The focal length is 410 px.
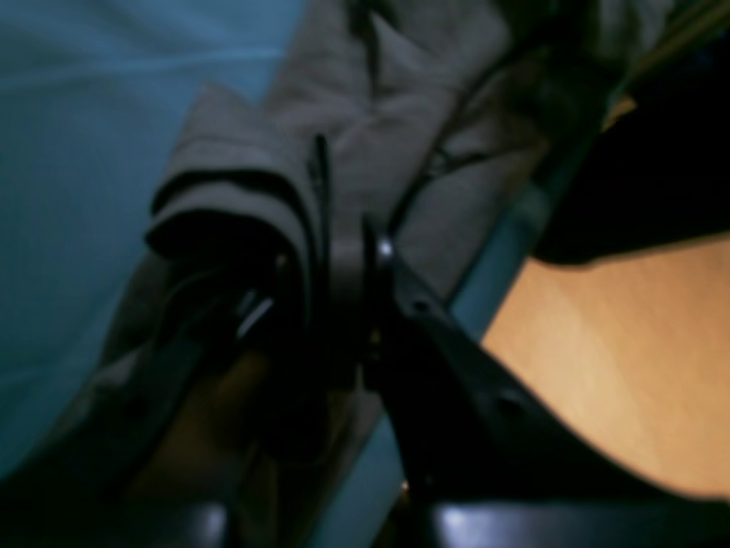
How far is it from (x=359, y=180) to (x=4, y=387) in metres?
0.176

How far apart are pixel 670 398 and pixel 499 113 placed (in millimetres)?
1297

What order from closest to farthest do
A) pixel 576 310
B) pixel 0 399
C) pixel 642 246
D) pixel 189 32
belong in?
pixel 0 399 < pixel 189 32 < pixel 642 246 < pixel 576 310

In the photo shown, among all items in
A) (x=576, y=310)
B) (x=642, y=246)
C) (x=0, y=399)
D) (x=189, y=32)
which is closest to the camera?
(x=0, y=399)

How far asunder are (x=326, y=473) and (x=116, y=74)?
0.698 feet

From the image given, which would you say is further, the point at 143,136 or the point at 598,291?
the point at 598,291

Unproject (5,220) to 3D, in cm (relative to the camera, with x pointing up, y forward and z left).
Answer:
(2.4, 16.7, 15.7)

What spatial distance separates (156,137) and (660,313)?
4.560 feet

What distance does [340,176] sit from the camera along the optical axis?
193mm

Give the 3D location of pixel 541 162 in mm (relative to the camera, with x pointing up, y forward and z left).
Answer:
(60, 231, -94)

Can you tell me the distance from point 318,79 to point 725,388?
5.028 feet

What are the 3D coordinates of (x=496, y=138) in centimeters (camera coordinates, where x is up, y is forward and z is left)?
(7.0, 22.1, -6.7)

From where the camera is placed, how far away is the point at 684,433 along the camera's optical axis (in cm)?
117.9

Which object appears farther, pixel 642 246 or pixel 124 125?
pixel 642 246

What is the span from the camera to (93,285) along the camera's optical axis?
173mm

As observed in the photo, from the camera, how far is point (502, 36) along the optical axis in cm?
21.6

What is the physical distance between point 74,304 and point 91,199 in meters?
0.048

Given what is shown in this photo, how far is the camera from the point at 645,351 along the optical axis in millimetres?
1184

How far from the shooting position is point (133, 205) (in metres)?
0.183

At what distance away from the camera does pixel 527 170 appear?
0.228 m

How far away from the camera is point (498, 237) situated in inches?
8.97

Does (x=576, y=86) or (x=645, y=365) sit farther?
(x=645, y=365)

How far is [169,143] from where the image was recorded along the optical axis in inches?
7.54
